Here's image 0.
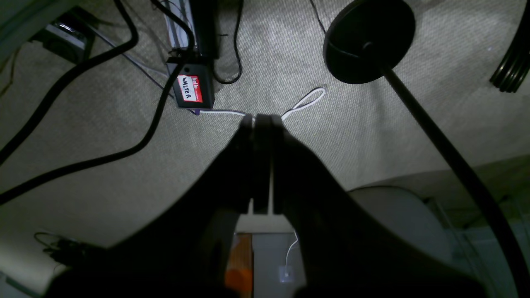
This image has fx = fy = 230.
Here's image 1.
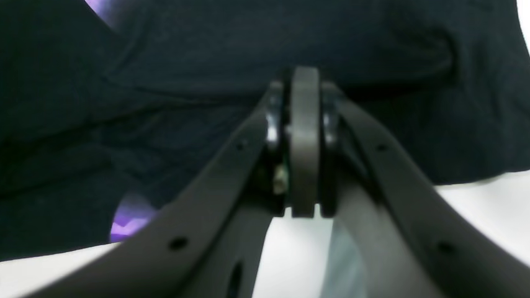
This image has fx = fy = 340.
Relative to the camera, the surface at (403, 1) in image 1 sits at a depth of 17.6 centimetres.
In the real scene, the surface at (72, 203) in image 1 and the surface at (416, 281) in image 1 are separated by 20.7 centimetres, point to point.
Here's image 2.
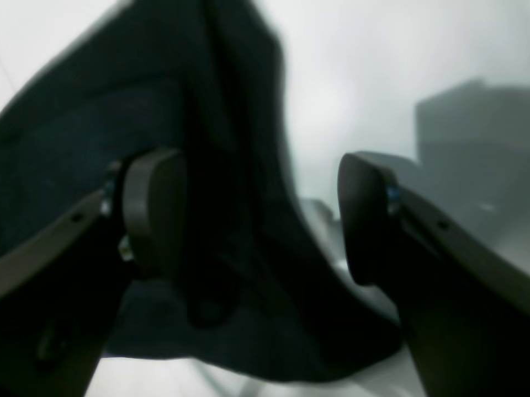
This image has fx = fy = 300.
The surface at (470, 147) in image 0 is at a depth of 88.7 centimetres.
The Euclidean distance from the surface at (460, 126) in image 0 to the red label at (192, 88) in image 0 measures 90.7 centimetres.
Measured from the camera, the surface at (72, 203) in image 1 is 21.3 centimetres away.
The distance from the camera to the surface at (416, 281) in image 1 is 5.5 centimetres.
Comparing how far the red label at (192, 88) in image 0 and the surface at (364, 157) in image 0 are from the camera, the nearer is the red label at (192, 88) in image 0.
